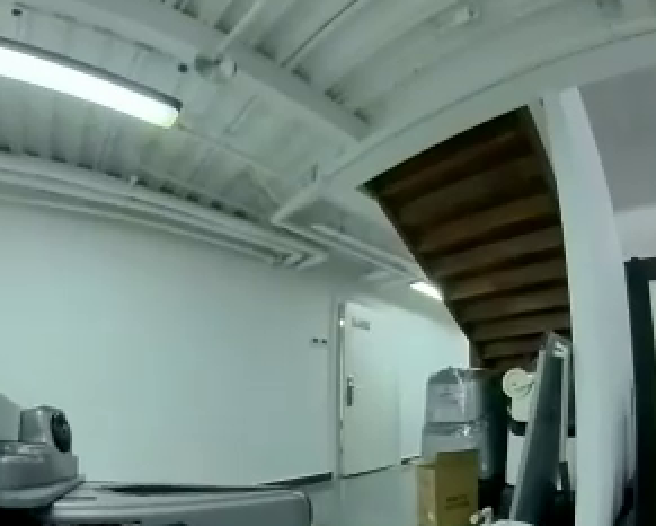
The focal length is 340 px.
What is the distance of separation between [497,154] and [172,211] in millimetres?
2795

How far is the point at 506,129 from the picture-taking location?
225.9cm

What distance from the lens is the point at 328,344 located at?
4227mm

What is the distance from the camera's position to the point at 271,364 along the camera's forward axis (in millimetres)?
3764

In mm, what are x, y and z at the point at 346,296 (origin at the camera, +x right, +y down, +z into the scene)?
(226, 433, 4592)

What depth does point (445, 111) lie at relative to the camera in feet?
7.047

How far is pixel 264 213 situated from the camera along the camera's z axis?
3939mm

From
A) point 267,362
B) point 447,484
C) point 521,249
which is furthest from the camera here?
point 267,362

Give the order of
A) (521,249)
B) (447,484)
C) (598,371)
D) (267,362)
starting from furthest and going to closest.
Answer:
(267,362), (521,249), (447,484), (598,371)

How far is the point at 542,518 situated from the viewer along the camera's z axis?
1.236 m

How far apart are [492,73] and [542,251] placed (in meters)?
1.424

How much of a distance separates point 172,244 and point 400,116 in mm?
2496

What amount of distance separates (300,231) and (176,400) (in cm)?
203.1

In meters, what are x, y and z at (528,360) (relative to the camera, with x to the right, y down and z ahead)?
(2.093, 0.927, 3.088)

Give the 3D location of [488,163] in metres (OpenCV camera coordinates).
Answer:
(1.157, -0.820, 2.521)

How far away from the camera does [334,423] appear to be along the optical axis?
3891mm

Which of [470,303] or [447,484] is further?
[470,303]

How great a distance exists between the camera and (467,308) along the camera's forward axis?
335.4cm

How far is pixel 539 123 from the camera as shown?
2.231 meters

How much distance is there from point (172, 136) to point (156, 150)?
0.248 meters

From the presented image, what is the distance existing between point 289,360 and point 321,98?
8.702 feet

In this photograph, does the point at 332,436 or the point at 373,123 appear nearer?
the point at 373,123
